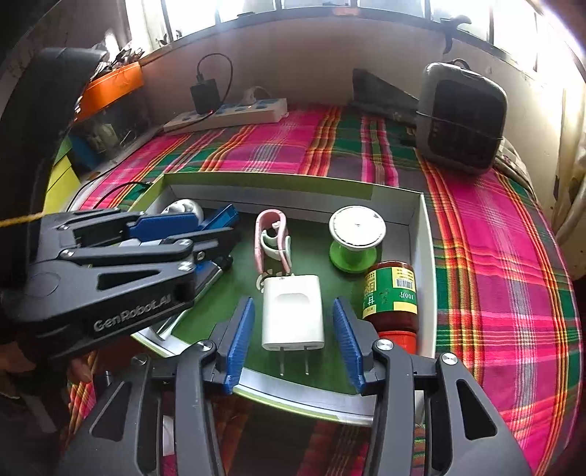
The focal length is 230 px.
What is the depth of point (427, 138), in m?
0.210
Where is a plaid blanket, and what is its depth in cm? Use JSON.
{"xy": [481, 270], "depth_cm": 13.6}
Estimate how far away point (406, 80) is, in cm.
28.9
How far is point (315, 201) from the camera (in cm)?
17.1
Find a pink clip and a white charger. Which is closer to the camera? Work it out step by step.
Pink clip: at (267, 217), depth: about 16.5 cm
White charger: at (292, 300), depth: about 11.8 cm
Comparison: 11.8 < 16.5
Closer: white charger
